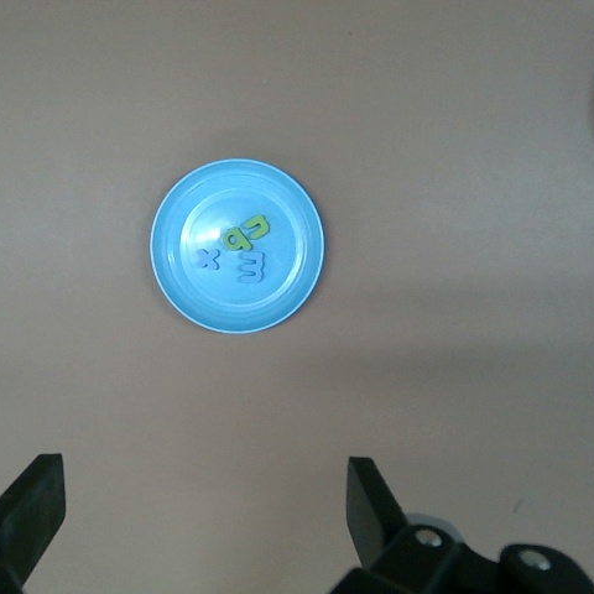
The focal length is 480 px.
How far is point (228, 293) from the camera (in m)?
0.574
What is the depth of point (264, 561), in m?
0.613
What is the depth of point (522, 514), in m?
0.590
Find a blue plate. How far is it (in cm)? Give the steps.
Position in the image: (238, 240)
Edges: (237, 159), (237, 332)
Size in pixels = 332 − 159 = 173 px
Actual size ≈ 19.8 cm
Depth = focal length × actual size ÷ size in pixels = 480 × 19.8 ÷ 173 = 54.9 cm
